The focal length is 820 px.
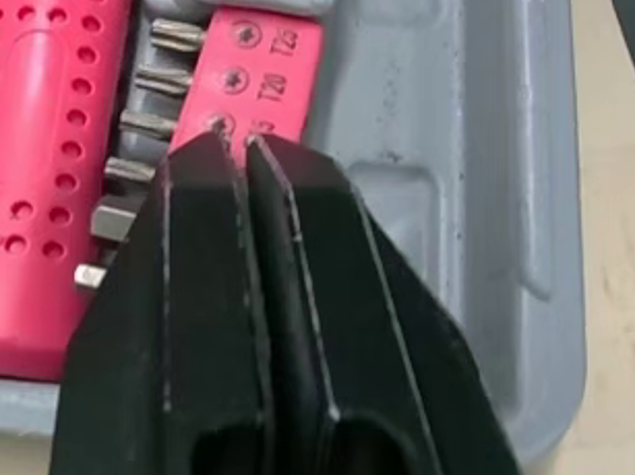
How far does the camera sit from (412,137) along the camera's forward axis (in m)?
0.125

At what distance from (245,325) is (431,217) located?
0.063 m

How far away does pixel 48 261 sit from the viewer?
0.099 meters

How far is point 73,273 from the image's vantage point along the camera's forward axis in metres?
0.100

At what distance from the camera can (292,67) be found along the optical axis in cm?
11.1

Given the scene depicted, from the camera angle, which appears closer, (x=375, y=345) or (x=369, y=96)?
(x=375, y=345)

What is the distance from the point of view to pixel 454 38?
0.425 ft

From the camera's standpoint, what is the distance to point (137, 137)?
0.365ft

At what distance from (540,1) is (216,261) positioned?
0.244 feet

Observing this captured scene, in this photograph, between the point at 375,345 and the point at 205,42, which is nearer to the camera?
the point at 375,345

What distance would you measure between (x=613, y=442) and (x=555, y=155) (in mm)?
44

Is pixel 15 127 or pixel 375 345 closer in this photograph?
pixel 375 345

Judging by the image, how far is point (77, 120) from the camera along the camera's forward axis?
0.346 feet

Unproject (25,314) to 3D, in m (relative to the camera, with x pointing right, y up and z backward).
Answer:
(-0.035, -0.009, -0.095)

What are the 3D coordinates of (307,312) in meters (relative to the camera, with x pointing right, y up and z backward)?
(-0.001, -0.006, -0.064)

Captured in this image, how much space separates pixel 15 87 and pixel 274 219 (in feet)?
0.162

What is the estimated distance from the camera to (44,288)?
0.097 meters

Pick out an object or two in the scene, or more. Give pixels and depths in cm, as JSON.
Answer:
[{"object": "bit holder", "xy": [255, 69], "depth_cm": 11.0}]
